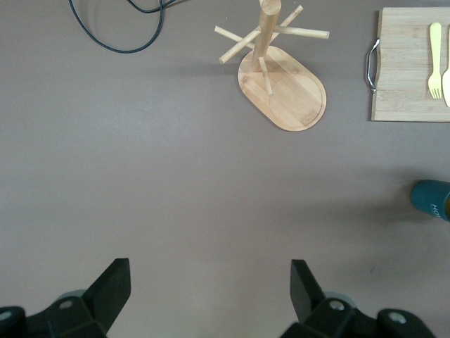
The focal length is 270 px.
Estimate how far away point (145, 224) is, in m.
0.67
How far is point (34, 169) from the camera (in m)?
0.66
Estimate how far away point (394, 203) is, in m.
0.64
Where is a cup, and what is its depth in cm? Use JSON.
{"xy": [432, 198], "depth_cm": 56.2}
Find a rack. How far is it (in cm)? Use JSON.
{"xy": [284, 88], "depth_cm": 61.3}
